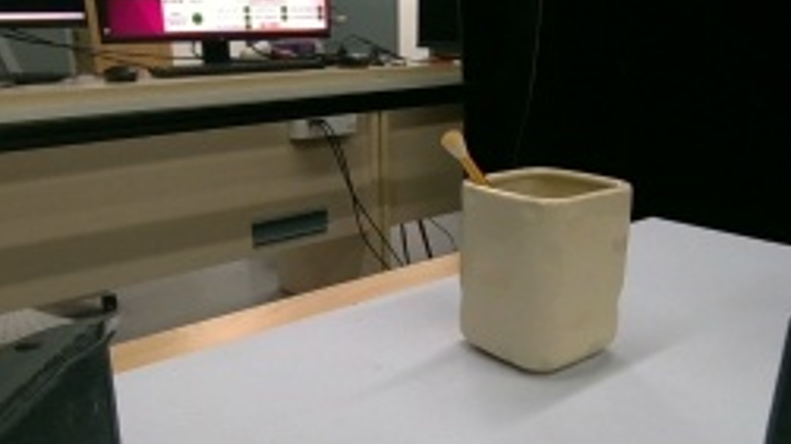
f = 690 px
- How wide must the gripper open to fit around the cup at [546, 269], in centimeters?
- 9.5 centimeters
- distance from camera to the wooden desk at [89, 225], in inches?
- 54.7 inches
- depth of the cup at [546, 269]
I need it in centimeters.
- 37.8 centimeters
